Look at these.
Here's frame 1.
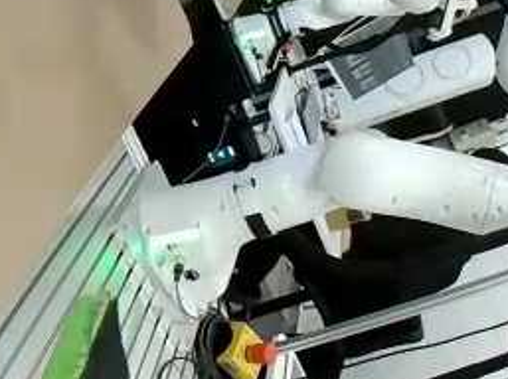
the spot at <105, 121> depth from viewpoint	74.4 centimetres
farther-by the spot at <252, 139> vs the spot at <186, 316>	115.3 centimetres
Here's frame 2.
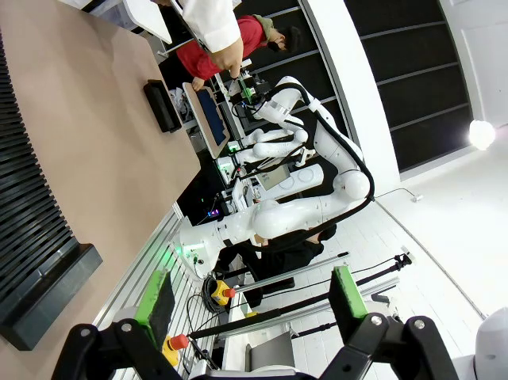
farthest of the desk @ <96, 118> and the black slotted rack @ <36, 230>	the desk
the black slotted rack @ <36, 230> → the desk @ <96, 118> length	32.2 centimetres
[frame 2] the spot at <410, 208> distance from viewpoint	410.4 centimetres
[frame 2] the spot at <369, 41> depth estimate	414.4 centimetres
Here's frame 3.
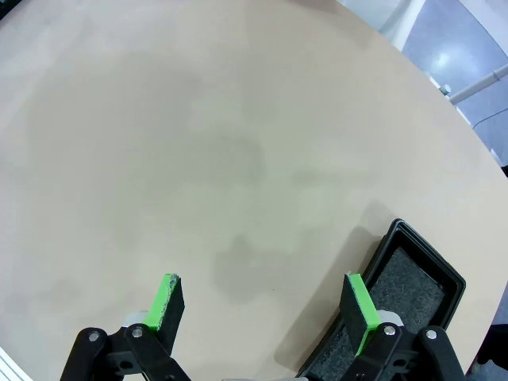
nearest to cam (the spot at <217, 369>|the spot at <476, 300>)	the spot at <217, 369>
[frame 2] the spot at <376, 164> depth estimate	472.3 centimetres
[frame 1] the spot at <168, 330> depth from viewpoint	105.5 centimetres
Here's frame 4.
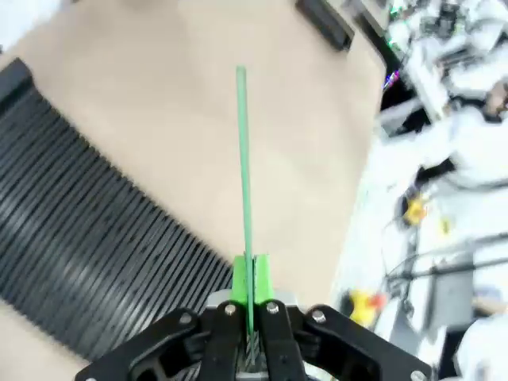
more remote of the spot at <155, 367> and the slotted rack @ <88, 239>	the slotted rack @ <88, 239>
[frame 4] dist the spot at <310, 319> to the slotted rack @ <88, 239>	22.2 centimetres
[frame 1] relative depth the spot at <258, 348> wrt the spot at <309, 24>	-96.6 centimetres
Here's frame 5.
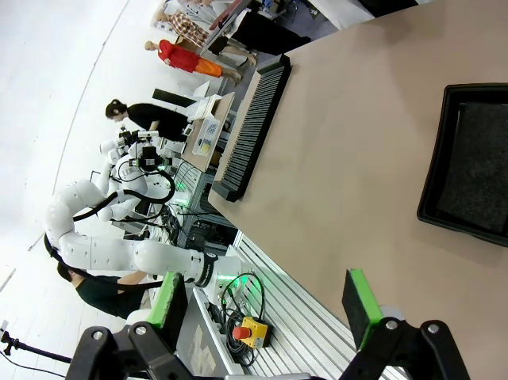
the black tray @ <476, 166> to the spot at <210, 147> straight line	177.9 centimetres
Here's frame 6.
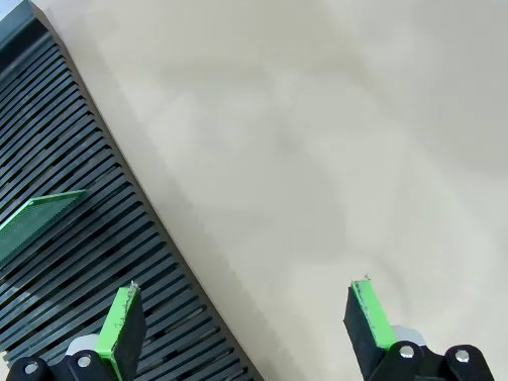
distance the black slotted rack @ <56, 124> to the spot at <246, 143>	14.6 centimetres
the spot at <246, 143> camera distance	25.6 centimetres
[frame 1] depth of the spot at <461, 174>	95.4 centimetres
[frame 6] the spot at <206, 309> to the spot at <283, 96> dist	15.7 centimetres
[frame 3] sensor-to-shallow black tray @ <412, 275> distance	26.7 centimetres
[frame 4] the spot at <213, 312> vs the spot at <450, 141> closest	the spot at <213, 312>
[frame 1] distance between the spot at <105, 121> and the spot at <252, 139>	149.4 centimetres
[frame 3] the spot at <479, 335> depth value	28.9 centimetres
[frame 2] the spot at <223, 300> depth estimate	108.9 centimetres
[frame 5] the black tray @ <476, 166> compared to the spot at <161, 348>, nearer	the spot at <161, 348>
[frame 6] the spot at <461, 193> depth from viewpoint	23.9 centimetres
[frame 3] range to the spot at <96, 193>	23.7 centimetres
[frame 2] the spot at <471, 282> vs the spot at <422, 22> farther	the spot at <422, 22>
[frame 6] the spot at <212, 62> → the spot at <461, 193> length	21.0 centimetres
